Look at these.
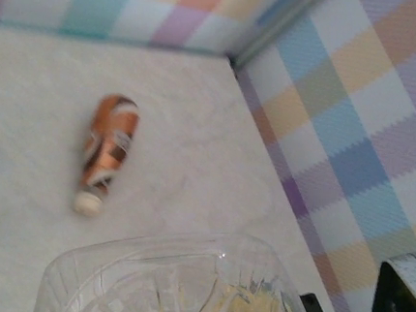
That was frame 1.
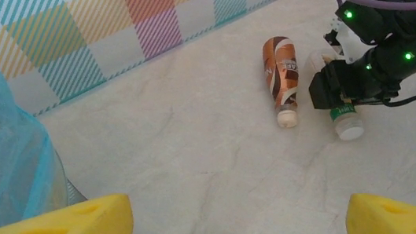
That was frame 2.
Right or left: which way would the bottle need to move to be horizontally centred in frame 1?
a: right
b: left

a

